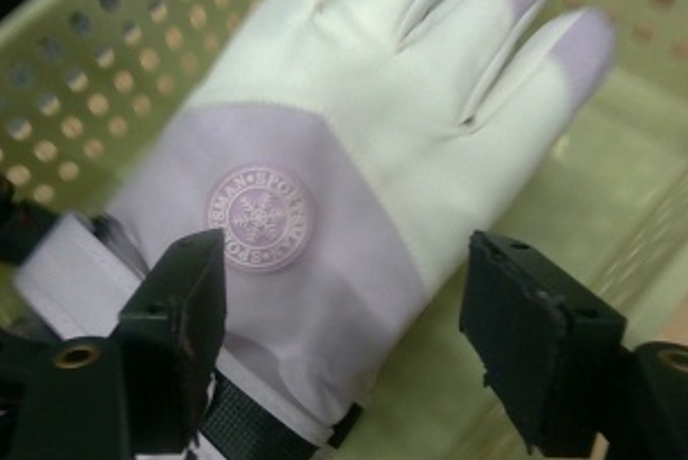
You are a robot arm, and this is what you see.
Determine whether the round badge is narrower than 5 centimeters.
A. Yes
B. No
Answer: A
